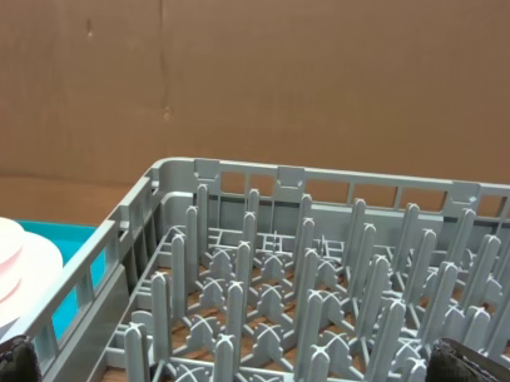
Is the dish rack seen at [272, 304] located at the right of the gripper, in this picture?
yep
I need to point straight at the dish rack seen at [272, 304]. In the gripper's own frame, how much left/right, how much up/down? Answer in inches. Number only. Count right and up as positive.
1.4, -6.2
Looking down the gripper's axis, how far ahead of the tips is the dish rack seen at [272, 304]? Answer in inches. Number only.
8.8
